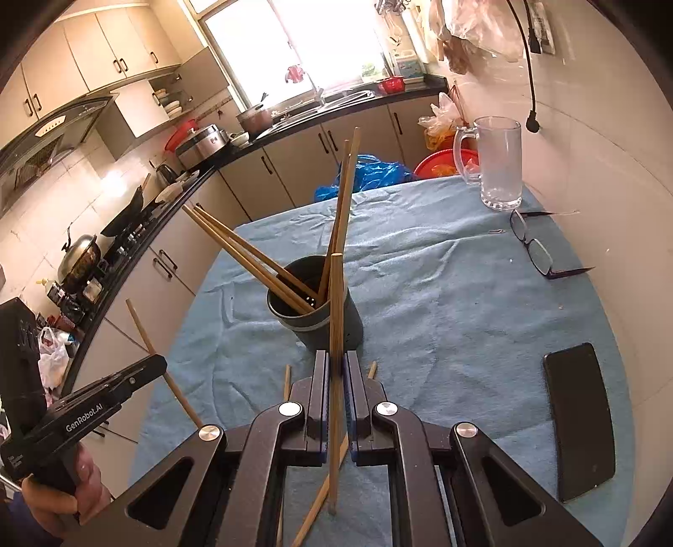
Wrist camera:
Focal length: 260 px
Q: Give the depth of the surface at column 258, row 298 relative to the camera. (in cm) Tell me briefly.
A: It's 42.3 centimetres away.
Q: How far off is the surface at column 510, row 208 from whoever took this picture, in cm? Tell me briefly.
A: Close to 34.5 centimetres.
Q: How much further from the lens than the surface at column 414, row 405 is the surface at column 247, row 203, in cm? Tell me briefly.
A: 137.3 centimetres.
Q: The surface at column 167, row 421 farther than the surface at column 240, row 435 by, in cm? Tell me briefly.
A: Something like 24.4 centimetres.
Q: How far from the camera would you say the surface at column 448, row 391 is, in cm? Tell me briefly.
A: Roughly 22.7 centimetres from the viewpoint.
